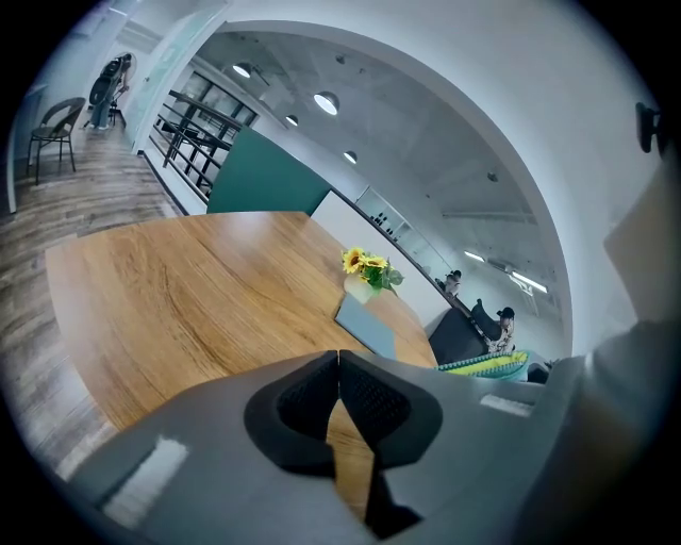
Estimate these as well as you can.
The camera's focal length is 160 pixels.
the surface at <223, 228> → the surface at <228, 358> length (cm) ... 30.9
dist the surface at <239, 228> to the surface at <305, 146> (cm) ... 614.7
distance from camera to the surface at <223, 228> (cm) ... 33.5
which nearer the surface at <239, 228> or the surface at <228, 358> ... surface at <228, 358>
